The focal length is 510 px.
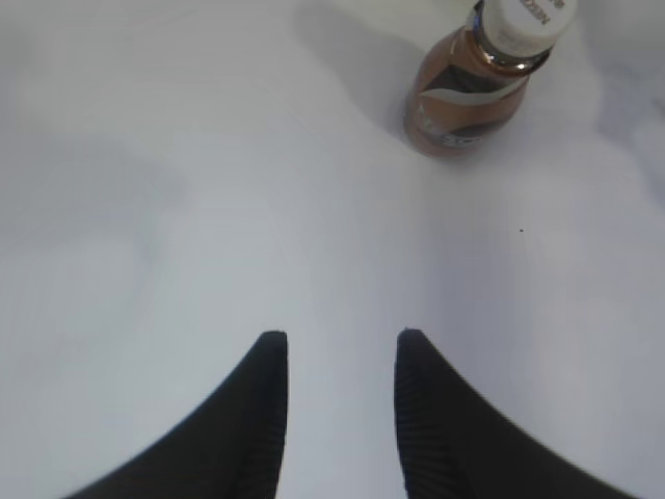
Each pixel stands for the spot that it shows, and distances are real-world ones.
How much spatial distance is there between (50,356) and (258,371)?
0.311 metres

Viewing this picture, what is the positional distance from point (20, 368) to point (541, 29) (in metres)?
0.366

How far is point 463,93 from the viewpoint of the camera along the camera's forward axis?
0.249 metres

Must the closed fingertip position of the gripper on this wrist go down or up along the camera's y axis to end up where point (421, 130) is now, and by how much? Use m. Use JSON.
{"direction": "up", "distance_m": 0.094}

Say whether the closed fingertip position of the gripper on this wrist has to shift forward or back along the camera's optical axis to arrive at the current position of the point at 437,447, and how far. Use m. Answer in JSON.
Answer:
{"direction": "back", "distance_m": 0.041}

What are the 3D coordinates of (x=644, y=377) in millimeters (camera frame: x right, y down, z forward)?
(209, 98, 346)

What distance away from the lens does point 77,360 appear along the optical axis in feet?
1.137

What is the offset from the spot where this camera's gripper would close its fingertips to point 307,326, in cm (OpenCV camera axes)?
(-2.0, 3.3, 22.8)

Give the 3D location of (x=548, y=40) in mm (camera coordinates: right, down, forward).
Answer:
(81, -72, 194)

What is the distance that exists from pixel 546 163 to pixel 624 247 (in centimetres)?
7.8

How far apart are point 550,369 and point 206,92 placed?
0.989 feet

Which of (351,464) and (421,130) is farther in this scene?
(351,464)

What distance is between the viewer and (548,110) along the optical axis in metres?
0.356

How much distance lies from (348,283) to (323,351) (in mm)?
49

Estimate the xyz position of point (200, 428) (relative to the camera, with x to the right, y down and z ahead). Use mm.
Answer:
(-20, 30, 78)

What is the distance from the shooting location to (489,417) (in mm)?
82

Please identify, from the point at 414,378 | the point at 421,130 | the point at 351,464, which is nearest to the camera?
the point at 414,378

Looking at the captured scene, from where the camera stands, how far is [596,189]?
353mm

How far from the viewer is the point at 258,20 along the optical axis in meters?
0.360

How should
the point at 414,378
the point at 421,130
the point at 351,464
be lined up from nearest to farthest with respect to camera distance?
the point at 414,378 < the point at 421,130 < the point at 351,464

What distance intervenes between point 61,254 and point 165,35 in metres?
0.166

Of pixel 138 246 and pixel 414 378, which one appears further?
pixel 138 246

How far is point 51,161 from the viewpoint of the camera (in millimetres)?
354

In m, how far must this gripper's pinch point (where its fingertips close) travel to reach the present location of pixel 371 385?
0.238

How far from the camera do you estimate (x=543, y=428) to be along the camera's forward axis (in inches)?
13.56

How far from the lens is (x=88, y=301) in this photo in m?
0.349
